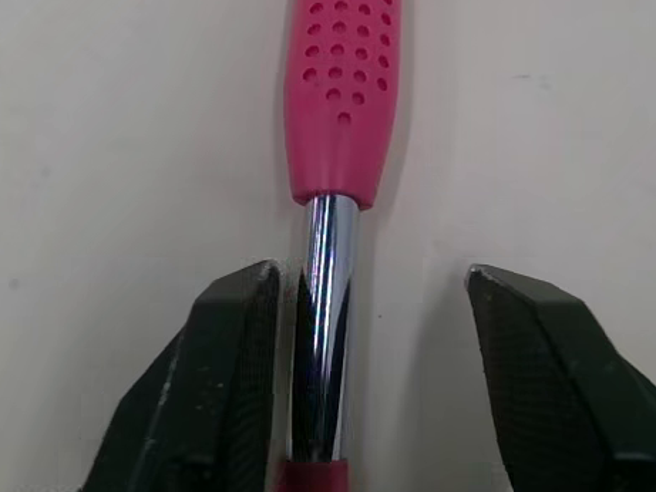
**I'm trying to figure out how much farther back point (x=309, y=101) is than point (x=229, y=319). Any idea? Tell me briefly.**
Just about 34 millimetres.

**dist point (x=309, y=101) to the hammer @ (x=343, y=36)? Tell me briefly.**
16 millimetres

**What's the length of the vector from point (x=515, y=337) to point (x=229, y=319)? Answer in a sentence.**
I'd say 42 millimetres.

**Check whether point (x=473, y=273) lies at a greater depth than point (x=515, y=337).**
yep

